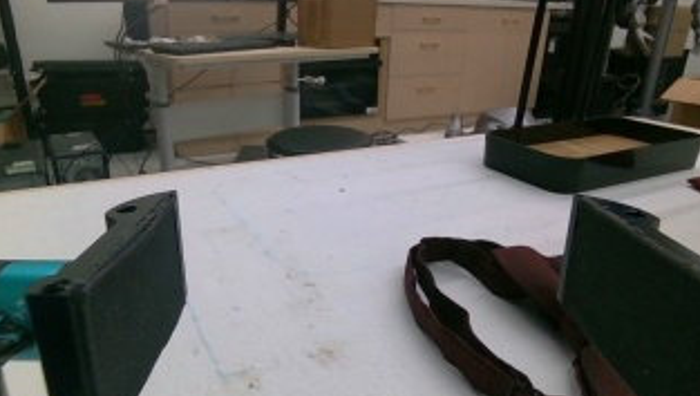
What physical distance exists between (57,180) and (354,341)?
5.052ft

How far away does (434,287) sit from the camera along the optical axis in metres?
0.229

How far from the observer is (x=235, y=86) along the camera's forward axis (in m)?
2.354

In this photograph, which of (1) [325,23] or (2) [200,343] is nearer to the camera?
(2) [200,343]

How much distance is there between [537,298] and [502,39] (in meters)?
3.325

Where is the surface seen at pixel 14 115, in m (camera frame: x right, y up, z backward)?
(-1.519, 0.375, -2.105)

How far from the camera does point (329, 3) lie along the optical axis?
160.5 cm

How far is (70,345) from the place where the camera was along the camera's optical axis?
0.061m

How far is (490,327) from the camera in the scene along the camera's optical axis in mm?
228

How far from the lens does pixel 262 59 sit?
1457mm

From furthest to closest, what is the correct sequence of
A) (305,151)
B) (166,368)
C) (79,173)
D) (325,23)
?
(325,23), (79,173), (305,151), (166,368)

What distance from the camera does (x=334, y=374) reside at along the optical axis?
19.4 centimetres

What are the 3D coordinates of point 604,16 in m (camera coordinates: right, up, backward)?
(1.460, 1.041, -2.849)

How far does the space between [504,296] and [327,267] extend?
94 millimetres

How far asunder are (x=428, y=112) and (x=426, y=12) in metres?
0.614

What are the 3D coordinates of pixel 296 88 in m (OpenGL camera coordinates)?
(-0.232, 0.469, -2.068)

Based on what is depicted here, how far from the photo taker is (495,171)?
1.464 ft

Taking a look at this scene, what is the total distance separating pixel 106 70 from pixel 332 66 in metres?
1.204

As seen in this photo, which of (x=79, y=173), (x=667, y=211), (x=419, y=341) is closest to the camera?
(x=419, y=341)

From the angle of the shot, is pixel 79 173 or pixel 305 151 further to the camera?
pixel 79 173

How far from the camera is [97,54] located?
103.38 inches

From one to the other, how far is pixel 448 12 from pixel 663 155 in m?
2.783
